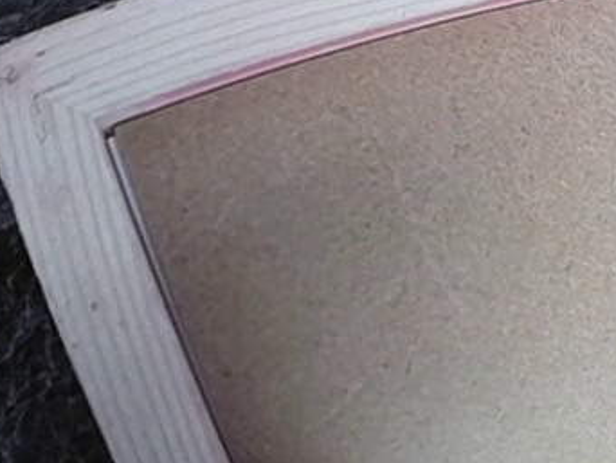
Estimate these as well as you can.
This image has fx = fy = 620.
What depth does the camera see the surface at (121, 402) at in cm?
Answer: 8.0
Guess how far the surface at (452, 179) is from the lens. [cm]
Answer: 9.7
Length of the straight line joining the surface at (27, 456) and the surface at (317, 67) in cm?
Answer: 7.8
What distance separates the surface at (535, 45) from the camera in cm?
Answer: 10.0
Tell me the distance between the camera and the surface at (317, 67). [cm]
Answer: 9.1
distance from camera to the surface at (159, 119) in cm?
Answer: 8.5
